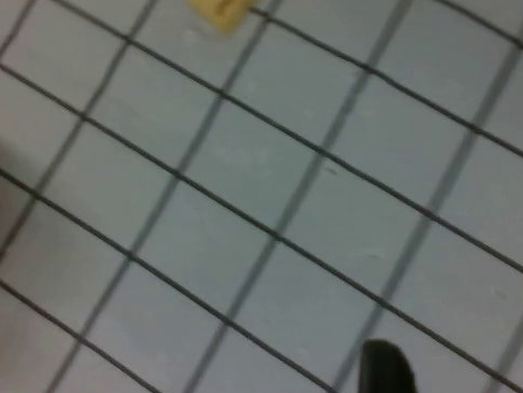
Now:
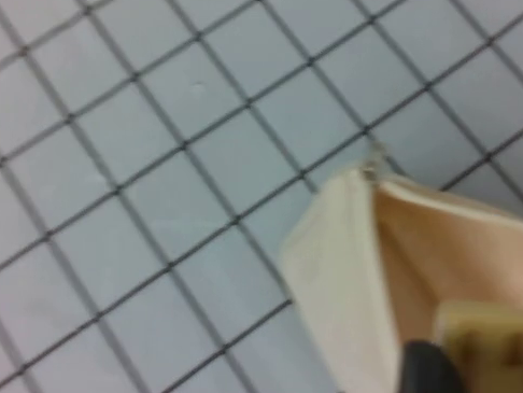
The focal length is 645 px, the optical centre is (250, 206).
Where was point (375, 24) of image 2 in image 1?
out of view
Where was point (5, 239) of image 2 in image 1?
out of view
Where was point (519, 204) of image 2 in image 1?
out of view
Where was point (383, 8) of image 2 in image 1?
out of view
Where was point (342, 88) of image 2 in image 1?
out of view
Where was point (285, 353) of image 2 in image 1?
out of view
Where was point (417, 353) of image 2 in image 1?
on the gripper
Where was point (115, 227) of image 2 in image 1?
out of view
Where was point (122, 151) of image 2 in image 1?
out of view
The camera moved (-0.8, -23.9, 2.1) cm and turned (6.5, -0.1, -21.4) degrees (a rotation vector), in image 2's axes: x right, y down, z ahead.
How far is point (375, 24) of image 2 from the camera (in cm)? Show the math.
Match in image 1: out of view, so can't triangulate
Estimated depth ≈ 35.7 cm
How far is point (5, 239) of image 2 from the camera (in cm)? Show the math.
Match in image 1: out of view, so can't triangulate
Estimated depth ≈ 33.1 cm
